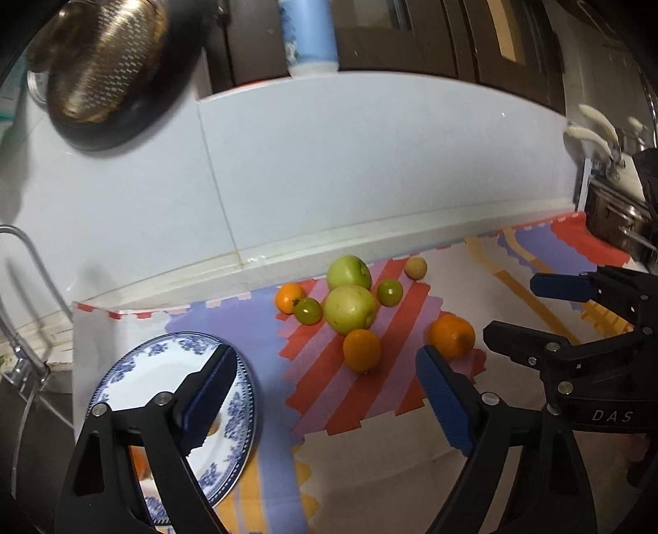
More than 4.6 cm wide: is that true of one of the oranges?
Nope.
So how far away from us is the plate in this picture? (in centimetres)
21.6 cm.
